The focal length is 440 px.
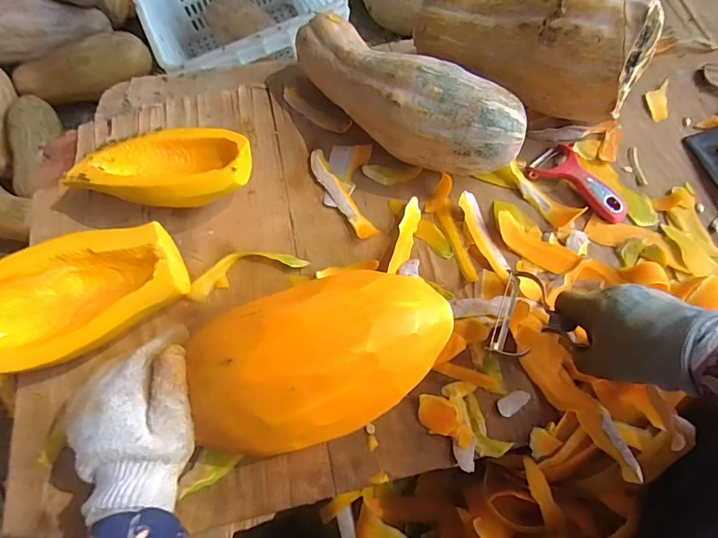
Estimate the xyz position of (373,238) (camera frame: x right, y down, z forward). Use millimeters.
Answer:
(19, -37, 542)

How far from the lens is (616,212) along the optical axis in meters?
0.510

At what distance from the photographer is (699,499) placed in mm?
337

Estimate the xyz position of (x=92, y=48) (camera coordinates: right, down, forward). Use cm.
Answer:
(-58.9, -48.8, 104.9)

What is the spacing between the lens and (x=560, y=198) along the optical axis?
0.545m

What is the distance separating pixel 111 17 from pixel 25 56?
0.221 metres

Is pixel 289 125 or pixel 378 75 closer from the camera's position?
pixel 378 75

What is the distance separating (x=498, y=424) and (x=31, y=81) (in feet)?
4.100

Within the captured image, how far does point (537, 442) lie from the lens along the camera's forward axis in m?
0.416

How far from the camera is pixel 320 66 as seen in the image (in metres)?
0.582

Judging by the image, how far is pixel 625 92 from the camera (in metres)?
0.557

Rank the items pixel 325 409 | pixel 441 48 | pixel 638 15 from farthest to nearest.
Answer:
pixel 441 48
pixel 638 15
pixel 325 409

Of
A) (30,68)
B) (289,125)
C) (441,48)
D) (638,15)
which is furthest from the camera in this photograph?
(30,68)

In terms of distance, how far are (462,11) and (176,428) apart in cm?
55.7

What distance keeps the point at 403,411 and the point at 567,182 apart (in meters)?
0.349

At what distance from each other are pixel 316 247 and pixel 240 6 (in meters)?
0.819

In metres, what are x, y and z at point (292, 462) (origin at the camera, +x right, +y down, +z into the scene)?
(-0.065, 0.195, 0.438)

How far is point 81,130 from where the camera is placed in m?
0.653

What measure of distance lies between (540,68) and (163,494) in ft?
1.885

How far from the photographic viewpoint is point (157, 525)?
34.6 centimetres

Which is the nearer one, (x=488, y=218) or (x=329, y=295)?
(x=329, y=295)

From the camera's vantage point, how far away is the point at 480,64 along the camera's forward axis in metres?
0.542
